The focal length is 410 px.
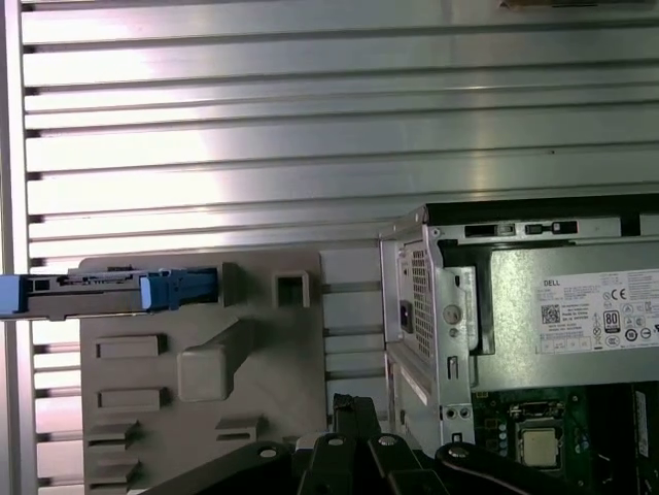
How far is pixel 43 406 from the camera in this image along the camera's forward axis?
1.202 ft

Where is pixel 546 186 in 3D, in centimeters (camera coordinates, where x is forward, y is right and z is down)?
(38.5, 20.6, -6.3)

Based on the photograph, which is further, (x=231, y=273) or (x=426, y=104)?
(x=426, y=104)

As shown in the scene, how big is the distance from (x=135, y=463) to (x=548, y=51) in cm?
54.2

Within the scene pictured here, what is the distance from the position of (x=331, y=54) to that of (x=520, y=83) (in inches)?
7.24

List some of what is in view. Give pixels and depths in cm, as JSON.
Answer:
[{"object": "computer case", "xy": [535, 310], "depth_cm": 22.0}]

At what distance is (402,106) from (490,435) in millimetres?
308

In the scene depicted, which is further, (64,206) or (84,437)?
(64,206)

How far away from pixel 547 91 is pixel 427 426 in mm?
336

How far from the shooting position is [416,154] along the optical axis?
38.3cm

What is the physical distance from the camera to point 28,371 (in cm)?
36.7

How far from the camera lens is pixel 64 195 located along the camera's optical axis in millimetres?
374

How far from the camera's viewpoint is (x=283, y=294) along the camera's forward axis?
351mm

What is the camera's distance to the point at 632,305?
0.222m

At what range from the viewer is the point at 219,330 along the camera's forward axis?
367 millimetres

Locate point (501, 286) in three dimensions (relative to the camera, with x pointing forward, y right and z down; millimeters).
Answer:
(219, 93, 18)

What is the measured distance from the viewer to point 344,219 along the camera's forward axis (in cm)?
37.9

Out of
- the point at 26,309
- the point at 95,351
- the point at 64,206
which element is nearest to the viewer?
the point at 26,309
